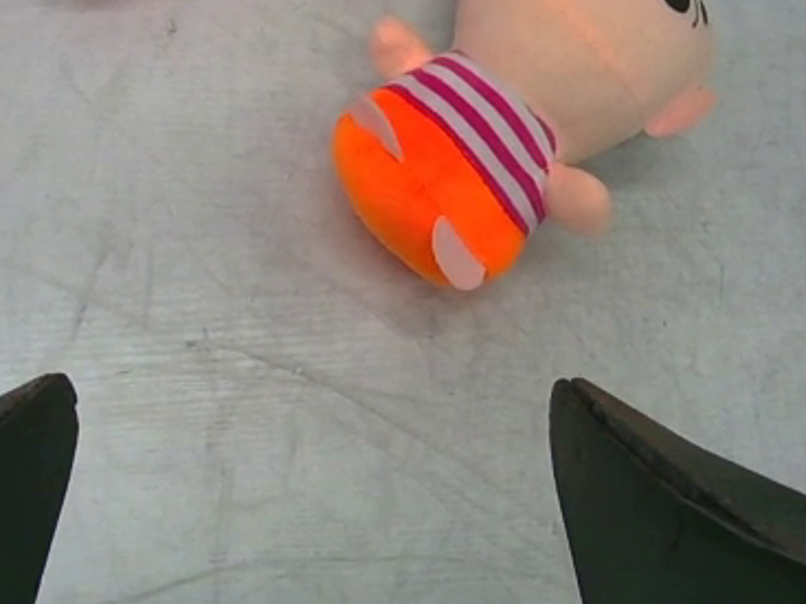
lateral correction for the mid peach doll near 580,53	right
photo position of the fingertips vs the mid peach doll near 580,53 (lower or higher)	lower
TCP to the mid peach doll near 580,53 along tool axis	0.19 meters
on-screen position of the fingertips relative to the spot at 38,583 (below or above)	above
